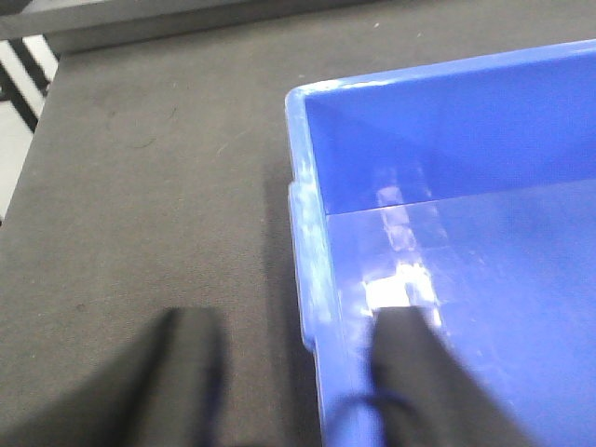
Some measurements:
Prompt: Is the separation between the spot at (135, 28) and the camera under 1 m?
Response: Yes.

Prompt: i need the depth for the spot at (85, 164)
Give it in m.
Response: It's about 0.657 m away.

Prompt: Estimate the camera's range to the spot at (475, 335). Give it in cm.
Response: Looks like 39.4 cm.

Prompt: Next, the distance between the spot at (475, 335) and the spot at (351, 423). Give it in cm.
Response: Straight line: 25.1 cm.

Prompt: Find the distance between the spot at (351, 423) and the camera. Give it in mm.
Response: About 184 mm.

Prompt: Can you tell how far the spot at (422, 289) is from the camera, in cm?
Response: It's about 42.9 cm away.

